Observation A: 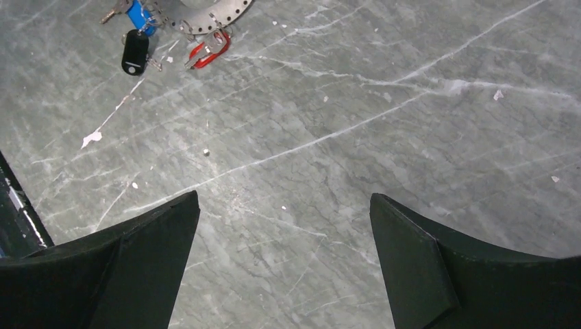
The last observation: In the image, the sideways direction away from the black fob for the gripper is right.
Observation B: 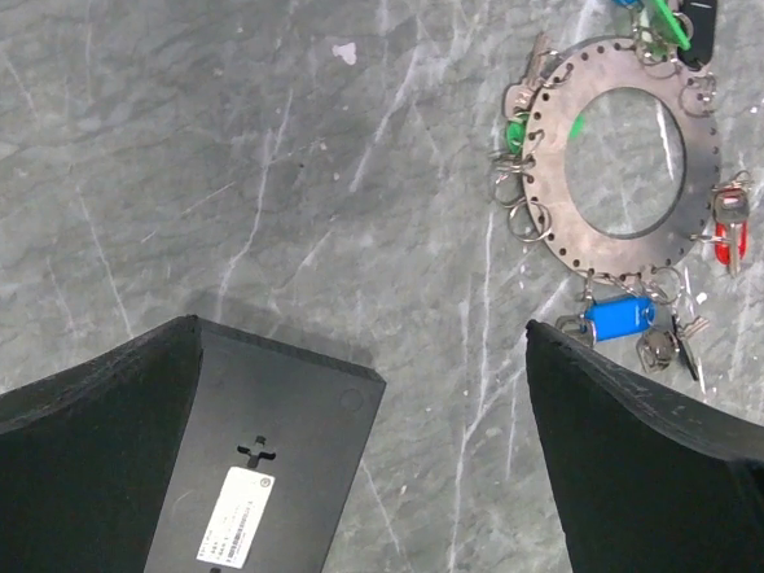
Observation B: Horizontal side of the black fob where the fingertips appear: left
